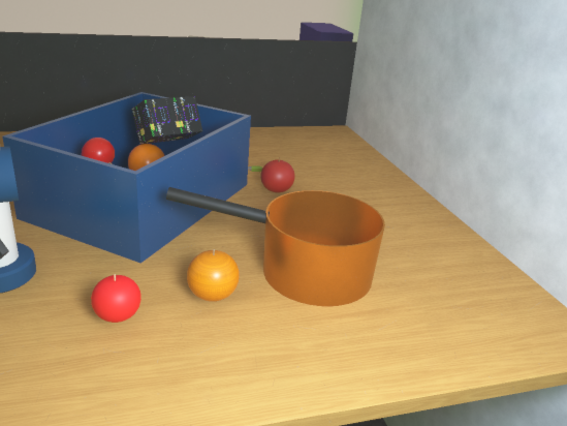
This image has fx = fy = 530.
| the pot near x=309, y=262 distance from lens | 0.817 metres |
| camera range to the box near x=166, y=119 | 1.099 metres |
| farther of the spot at pixel x=143, y=257 and the spot at pixel x=234, y=188 | the spot at pixel x=234, y=188 |
